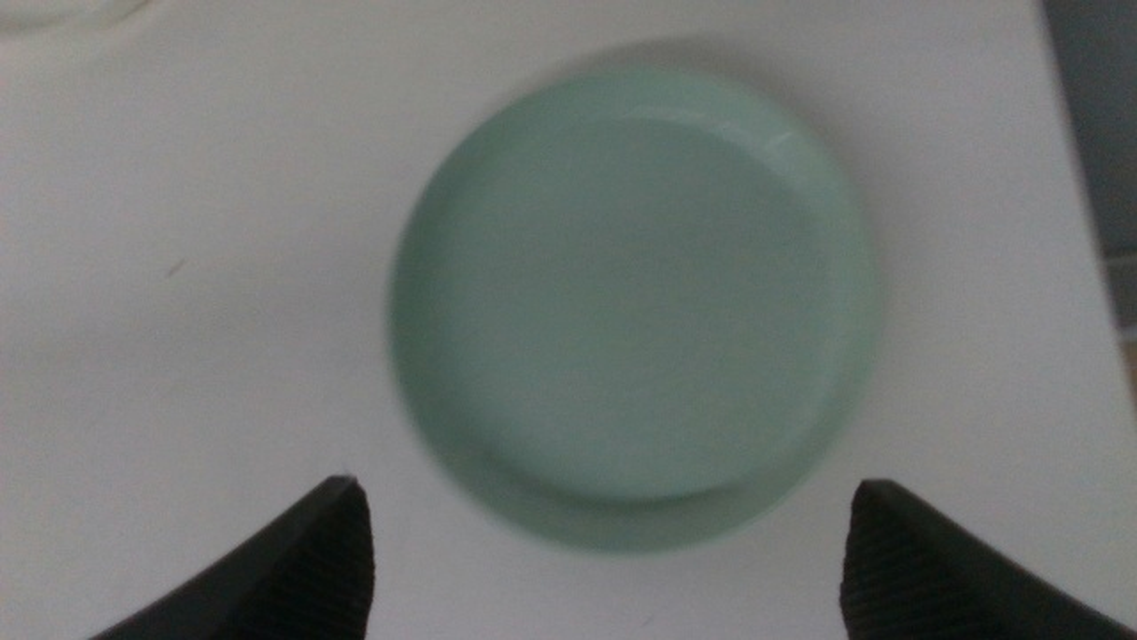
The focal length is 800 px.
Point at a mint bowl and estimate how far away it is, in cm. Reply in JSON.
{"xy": [635, 306], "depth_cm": 32.2}
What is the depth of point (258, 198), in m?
0.346
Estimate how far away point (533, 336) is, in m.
0.324
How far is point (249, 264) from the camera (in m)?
0.340
